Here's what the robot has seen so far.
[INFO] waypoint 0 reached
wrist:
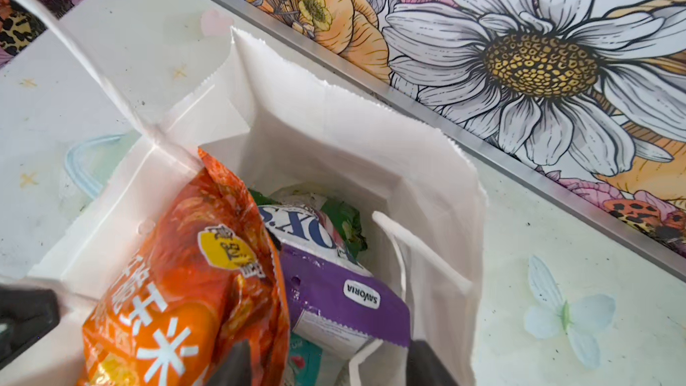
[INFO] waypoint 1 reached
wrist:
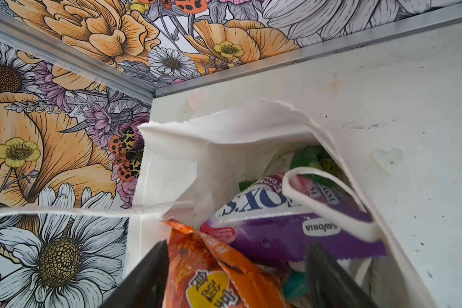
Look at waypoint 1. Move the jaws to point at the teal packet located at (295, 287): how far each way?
The end effector points straight at the teal packet located at (295, 287) after shifting 4.9 centimetres right and 8.9 centimetres down.
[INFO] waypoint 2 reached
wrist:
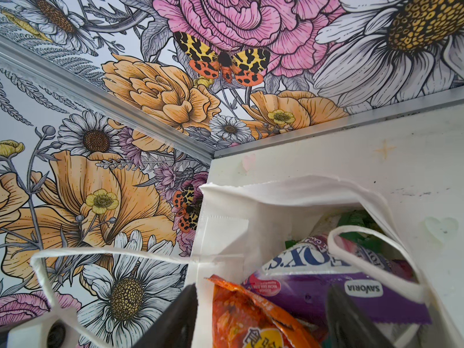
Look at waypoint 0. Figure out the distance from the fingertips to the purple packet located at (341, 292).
The straight-line distance between the gripper tips and the purple packet located at (341, 292) is 9.4 centimetres.
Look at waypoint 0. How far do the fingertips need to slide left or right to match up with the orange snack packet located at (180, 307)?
The TCP must translate sideways to align with the orange snack packet located at (180, 307), by 4.9 centimetres left.
